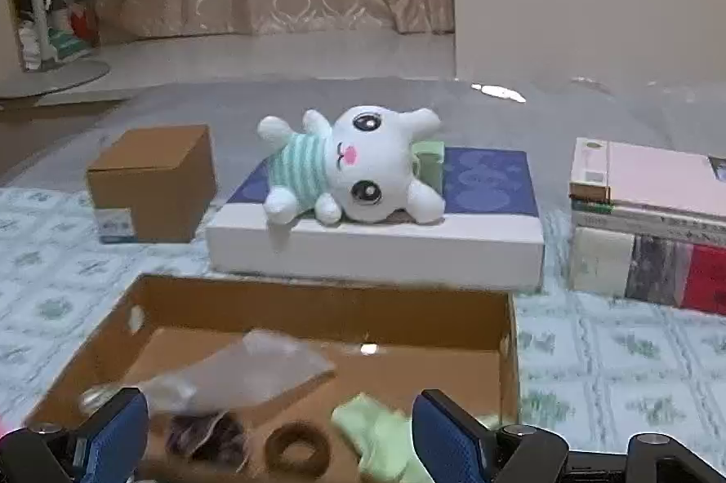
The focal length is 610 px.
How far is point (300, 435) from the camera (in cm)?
45.0
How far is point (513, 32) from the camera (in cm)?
128.7
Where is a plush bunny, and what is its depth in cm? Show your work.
Position in the image: (352, 166)
Endpoints: (349, 109), (352, 219)
Size in pixels = √((352 - 349)² + (219 - 109)²) = 110 px
Physical size ≈ 11.6 cm
Depth = focal length · physical size / size in pixels = 610 · 11.6 / 110 = 64.3 cm
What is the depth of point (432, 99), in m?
1.195
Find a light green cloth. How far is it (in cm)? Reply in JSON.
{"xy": [379, 432], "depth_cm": 43.6}
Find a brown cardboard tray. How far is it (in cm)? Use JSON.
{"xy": [447, 339], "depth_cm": 52.2}
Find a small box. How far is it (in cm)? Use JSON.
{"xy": [152, 185], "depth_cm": 72.9}
